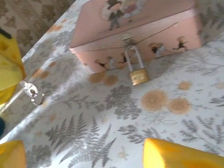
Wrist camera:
Along the direction of approach, how far does the padlock at (138, 73) lie ahead of the tips? Give it in centimeters. Roughly is fine.
=> The forward offset of the padlock at (138, 73) from the gripper's fingertips along the gripper's pointing direction is 27 centimetres.
How far must I push the gripper forward so the fingertips line up with the box at (134, 15)? Give it in centimeters. Roughly is fine.
=> The forward offset of the box at (134, 15) from the gripper's fingertips along the gripper's pointing direction is 32 centimetres.
How much lateral travel brings the tool tip in line with the padlock at (138, 73)? Give it in centimeters. Roughly is fine.
=> Compared with the fingertips, the padlock at (138, 73) sits off to the side by 10 centimetres right.
For this frame, decide whether the end effector is aligned with the box at (134, 15) to within 5 centimetres.
=> No
